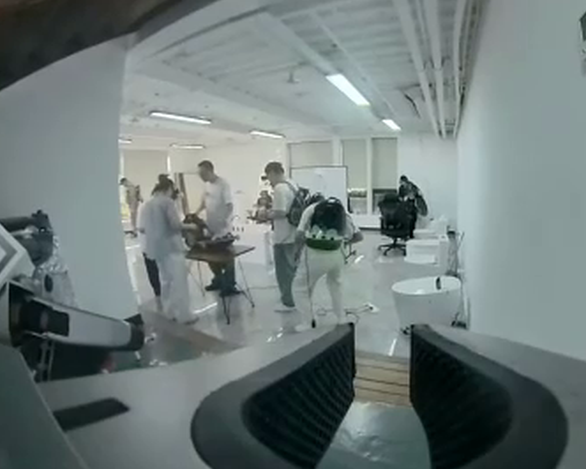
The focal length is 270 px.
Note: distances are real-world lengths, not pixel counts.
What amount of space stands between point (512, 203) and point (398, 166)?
11.845ft

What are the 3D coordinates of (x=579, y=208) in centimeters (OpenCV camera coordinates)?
(50.4, -2.7, 29.8)

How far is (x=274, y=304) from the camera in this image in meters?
3.472

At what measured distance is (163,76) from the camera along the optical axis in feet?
9.152

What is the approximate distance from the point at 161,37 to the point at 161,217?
5.724ft

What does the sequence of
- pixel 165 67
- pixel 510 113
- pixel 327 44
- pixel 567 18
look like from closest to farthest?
1. pixel 567 18
2. pixel 510 113
3. pixel 327 44
4. pixel 165 67

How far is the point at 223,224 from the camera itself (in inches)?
136.68

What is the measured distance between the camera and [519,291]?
67.6cm

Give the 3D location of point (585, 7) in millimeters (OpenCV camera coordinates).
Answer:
(443, -365, 158)

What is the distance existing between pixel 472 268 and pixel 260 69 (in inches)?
124.93

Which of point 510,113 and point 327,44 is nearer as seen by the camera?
point 510,113

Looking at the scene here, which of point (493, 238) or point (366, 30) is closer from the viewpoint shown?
point (493, 238)

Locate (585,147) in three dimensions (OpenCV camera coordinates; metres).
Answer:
(0.490, -0.138, 0.260)

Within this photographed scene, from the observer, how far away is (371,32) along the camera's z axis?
6.133 feet

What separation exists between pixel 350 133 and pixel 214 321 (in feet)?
11.369

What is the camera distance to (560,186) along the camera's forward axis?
375 mm

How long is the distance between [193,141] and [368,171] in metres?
3.101

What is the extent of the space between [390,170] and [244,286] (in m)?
2.963

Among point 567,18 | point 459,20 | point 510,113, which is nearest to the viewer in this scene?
point 567,18

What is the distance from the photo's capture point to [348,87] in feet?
8.572

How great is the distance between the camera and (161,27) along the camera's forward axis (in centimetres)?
167.9

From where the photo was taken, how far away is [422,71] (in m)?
1.949

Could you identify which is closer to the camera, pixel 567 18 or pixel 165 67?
pixel 567 18
